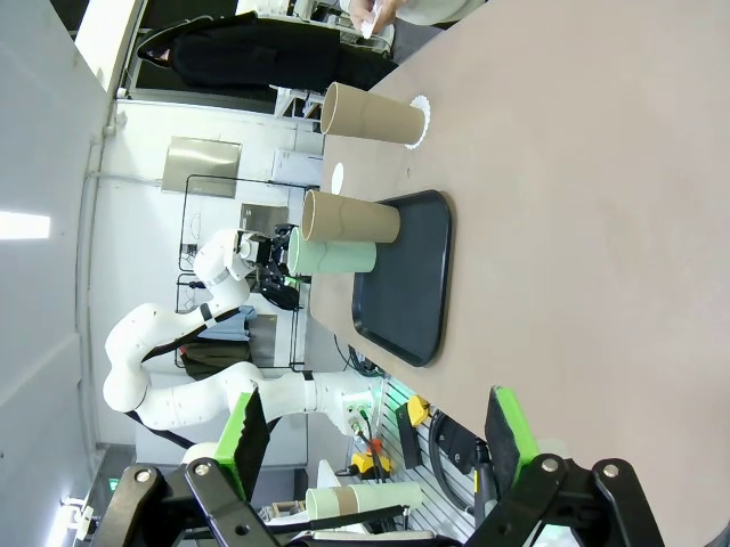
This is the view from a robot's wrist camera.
- depth of the spot at pixel x=41, y=82
(in meters) Number only.
= 1.96
- depth of the spot at pixel x=291, y=173
(in meters) Number only.
= 4.34
- depth of the spot at pixel x=345, y=521
(in meters) Number only.
= 0.71
- depth of the spot at pixel x=140, y=199
(in meters) Number only.
= 3.85
- depth of the spot at pixel x=484, y=467
(in meters) Number only.
= 0.61
- depth of the spot at pixel x=254, y=64
(in meters) Number only.
= 2.09
